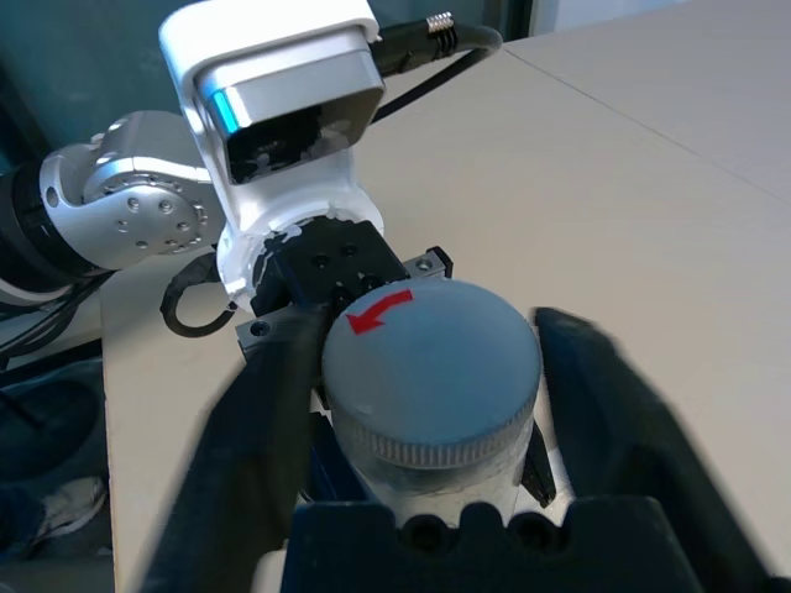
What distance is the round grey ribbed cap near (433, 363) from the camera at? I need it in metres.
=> Depth: 0.116 m.
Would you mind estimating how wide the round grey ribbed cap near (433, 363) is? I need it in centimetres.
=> I'd estimate 5.0 cm.
